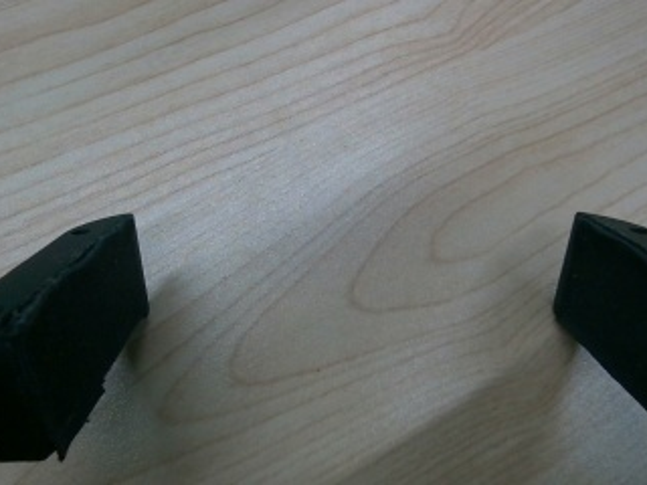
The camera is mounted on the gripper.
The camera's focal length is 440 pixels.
<question>Estimate depth: the spot at (530, 215). Report lengths in mm. Format: JSON</question>
<answer>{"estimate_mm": 106}</answer>
<question>The spot at (261, 352) or the spot at (284, 138): which one is nearer the camera? Format: JSON</question>
<answer>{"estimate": "spot at (261, 352)"}</answer>
<question>depth from camera for the spot at (185, 106)
Report lengths in mm. Format: JSON</question>
<answer>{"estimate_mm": 117}</answer>
<question>Which lies at the greater depth: the spot at (393, 435) or the spot at (433, 128)? Format: JSON</question>
<answer>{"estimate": "spot at (433, 128)"}</answer>
<question>Between the spot at (433, 128) and the spot at (530, 215), how far is it (mm)? Format: JSON</question>
<answer>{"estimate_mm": 33}</answer>
<question>Report the depth value at the spot at (395, 366). Report lengths in mm. Format: JSON</question>
<answer>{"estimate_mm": 92}</answer>
